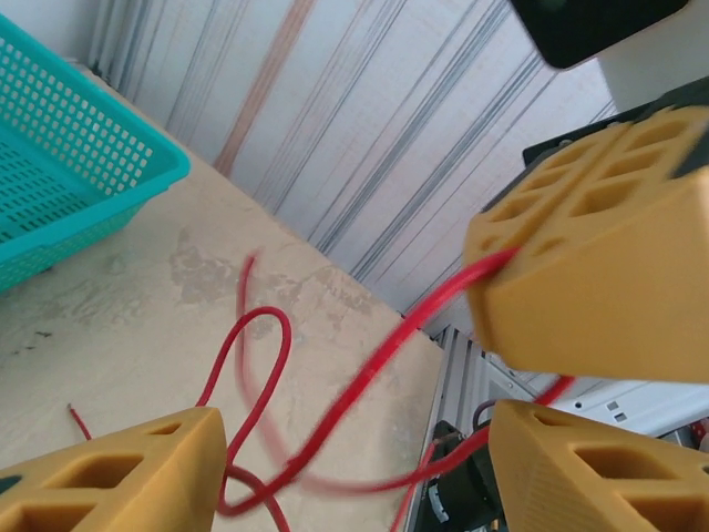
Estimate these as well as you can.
[request] Estimate the distance that separates pixel (379, 380) and pixel (150, 17). Answer in cm.
[reply] 65.1 centimeters
[request] How far away does pixel (425, 338) sit from the point where this was shot? Answer in cm.
[reply] 67.4 centimeters
[request] Give an estimate of the distance between pixel (647, 460) and pixel (658, 188). Answer in cm.
[reply] 4.3 centimeters
[request] What's the camera's distance to pixel (658, 188)? Answer in cm.
[reply] 6.8 centimeters
[request] So how far away from us is pixel (379, 380) in this picture? Answer in cm.
[reply] 55.2 centimeters
[request] Distance from pixel (425, 338) to pixel (392, 103)? Answer in cm.
[reply] 35.5 centimeters
[request] Pixel (392, 103) or pixel (24, 306), which one's closer?
[reply] pixel (24, 306)
